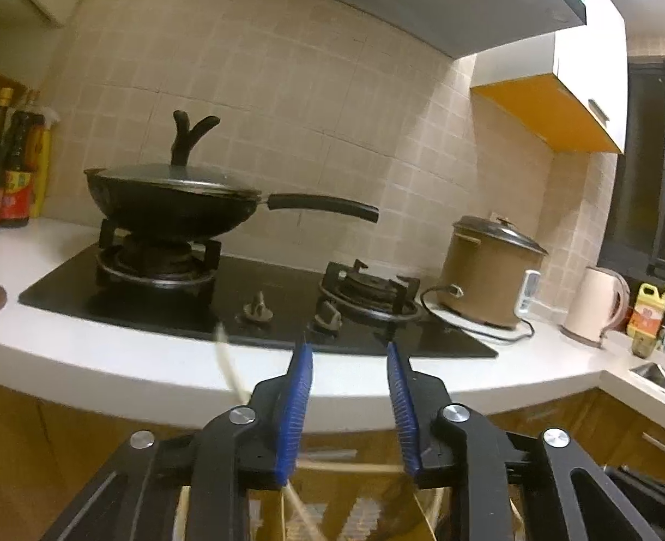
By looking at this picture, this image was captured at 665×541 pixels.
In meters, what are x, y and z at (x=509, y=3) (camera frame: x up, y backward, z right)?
(0.628, -0.514, 0.404)

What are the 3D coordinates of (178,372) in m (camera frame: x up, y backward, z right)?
(-0.093, -0.274, -0.141)

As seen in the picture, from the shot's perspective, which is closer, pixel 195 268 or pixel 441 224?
pixel 195 268

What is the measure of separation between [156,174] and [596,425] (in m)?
1.05

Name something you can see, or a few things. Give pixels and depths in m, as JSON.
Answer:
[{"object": "single chopstick", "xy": [234, 379], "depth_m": 0.293}]

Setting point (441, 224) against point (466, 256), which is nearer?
point (466, 256)

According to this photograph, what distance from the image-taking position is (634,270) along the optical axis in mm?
980

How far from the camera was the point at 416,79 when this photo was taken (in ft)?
2.84

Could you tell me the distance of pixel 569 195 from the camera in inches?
41.65

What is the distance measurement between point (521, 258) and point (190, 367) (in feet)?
2.37

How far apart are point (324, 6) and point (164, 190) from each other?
730 mm

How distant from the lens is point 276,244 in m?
0.86

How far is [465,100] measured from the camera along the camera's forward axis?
93.5 cm

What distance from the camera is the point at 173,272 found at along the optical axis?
1.581 ft

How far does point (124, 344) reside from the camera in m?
0.28

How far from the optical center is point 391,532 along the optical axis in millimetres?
173

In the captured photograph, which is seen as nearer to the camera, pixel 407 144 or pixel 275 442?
pixel 275 442

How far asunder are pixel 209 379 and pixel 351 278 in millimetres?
415
